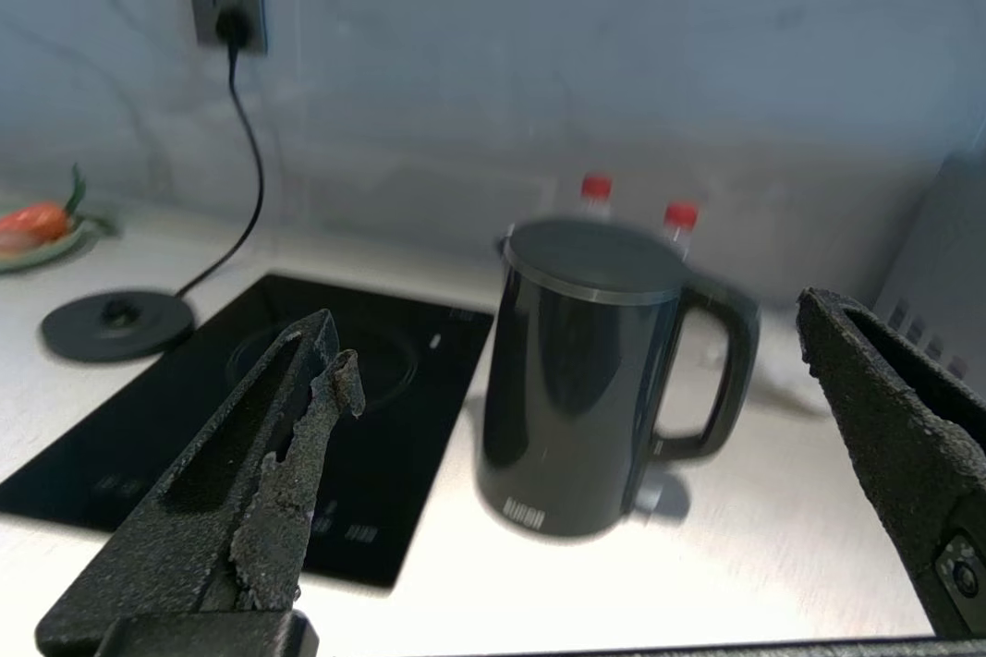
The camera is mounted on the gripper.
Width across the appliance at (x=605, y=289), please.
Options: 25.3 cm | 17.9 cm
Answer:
17.9 cm
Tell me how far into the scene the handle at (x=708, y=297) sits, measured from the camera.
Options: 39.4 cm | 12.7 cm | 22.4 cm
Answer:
39.4 cm
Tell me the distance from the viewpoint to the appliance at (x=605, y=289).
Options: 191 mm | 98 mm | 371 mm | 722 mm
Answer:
371 mm
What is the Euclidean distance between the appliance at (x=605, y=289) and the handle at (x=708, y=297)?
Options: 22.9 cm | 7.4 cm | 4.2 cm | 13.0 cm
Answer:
7.4 cm
